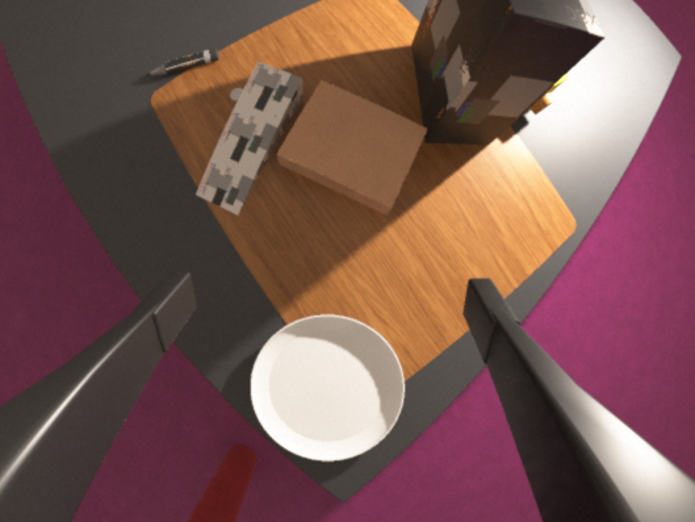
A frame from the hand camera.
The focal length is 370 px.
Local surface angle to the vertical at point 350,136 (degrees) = 90
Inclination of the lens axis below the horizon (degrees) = 83
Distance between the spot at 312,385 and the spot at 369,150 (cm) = 26.7
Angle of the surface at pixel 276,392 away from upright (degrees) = 89
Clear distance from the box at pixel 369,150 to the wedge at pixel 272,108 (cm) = 1.6
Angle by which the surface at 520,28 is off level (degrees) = 90
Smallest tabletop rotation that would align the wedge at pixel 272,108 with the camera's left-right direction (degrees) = 65
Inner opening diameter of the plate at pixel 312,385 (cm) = 16.4
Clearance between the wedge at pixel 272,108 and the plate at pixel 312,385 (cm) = 13.7
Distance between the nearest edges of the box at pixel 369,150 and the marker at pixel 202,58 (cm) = 15.0
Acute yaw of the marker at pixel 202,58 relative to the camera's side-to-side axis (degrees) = 14
